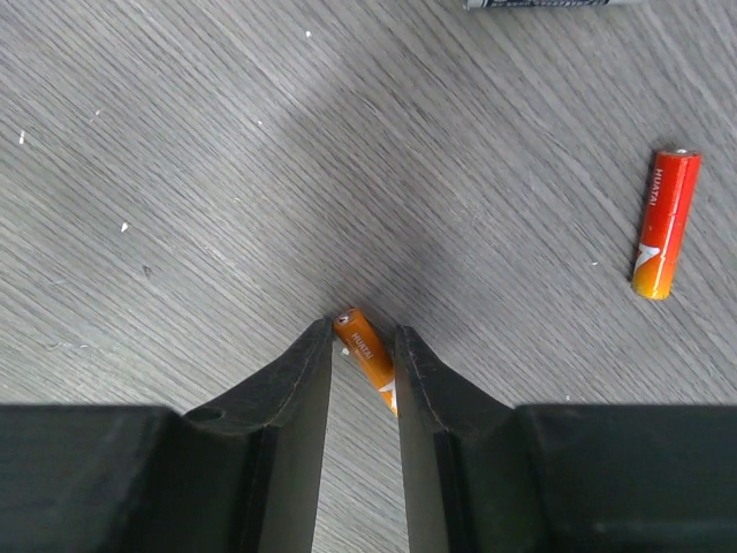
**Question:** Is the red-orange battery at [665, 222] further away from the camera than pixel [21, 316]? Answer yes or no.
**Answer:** No.

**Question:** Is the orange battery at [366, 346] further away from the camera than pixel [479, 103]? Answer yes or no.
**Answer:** Yes.

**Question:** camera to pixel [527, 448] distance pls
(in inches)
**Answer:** 1.3 in.

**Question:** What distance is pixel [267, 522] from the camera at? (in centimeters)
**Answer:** 6.5 cm.

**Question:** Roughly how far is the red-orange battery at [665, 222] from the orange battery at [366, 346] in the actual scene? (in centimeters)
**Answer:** 9.3 cm.

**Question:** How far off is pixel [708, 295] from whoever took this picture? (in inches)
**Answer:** 5.7 in.

